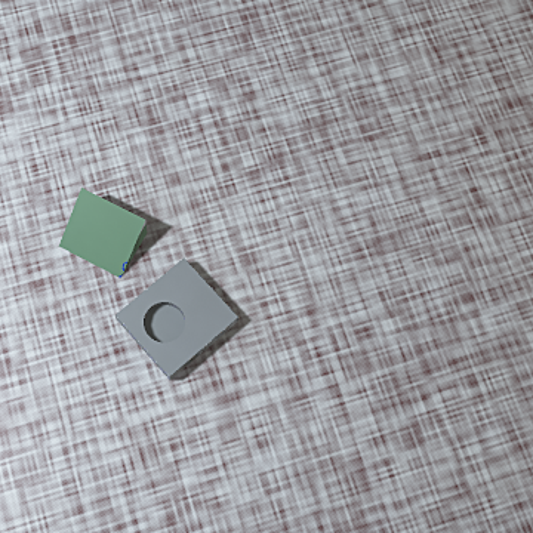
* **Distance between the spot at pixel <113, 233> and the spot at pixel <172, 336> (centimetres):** 9.1 cm
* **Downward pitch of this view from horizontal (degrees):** 72 deg
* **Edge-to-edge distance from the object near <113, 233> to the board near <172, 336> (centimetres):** 2.3 cm
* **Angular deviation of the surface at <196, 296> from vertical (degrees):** 90 deg
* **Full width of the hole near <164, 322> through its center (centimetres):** 3.1 cm
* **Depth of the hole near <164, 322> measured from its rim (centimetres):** 0.9 cm
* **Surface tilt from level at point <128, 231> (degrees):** 35 deg
